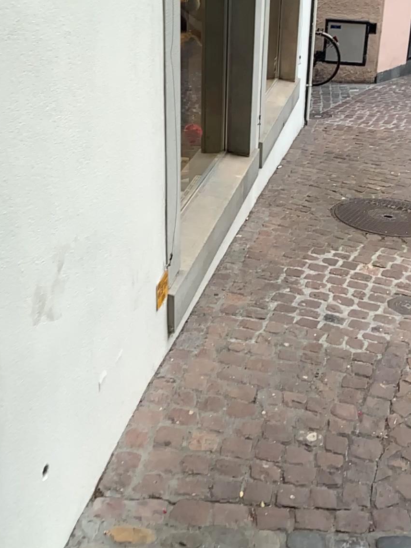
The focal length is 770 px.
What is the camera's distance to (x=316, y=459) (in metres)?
2.50

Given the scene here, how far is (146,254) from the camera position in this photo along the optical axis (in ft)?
8.87

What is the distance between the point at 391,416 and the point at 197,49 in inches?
99.3

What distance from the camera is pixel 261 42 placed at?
428 centimetres

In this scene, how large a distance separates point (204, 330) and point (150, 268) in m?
0.58

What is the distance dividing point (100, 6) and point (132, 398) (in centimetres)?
133

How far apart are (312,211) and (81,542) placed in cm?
300

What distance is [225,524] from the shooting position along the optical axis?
2.22 metres

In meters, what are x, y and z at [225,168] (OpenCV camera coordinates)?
(0.11, -0.60, 4.29)

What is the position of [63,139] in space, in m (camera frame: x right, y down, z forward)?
(-0.33, -0.31, 1.78)

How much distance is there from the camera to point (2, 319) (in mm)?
1578

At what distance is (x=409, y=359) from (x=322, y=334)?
0.38 meters

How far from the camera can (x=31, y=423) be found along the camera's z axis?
1761 mm

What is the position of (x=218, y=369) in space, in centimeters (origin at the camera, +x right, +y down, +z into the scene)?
(5, 37, 296)

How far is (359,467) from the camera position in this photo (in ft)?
8.08

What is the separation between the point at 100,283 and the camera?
2.14 meters

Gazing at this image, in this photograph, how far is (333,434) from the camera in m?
2.62
